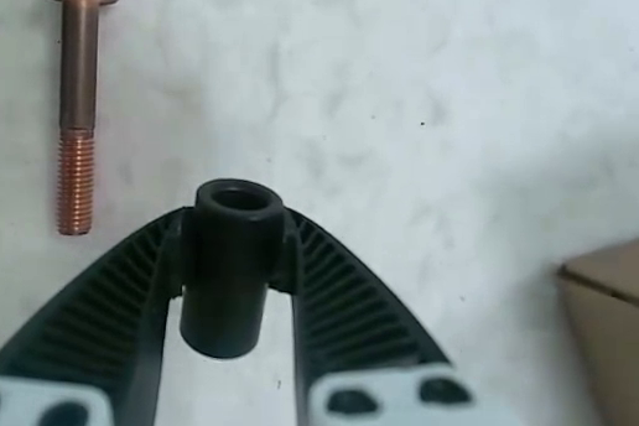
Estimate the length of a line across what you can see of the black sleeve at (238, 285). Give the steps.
Actual size: about 4.0 cm
Endpoints: (238, 180), (238, 357)
Apparent size = 357 - 180 = 177 px
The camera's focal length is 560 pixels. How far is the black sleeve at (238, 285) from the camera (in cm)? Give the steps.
Depth = focal length * actual size / apparent size = 560 * 4.0 / 177 = 12.7 cm
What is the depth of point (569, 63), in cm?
15.8
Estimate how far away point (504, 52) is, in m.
0.158
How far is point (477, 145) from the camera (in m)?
0.157
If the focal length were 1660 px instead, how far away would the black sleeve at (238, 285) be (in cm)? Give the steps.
Depth = focal length * actual size / apparent size = 1660 * 4.0 / 177 = 37.5 cm
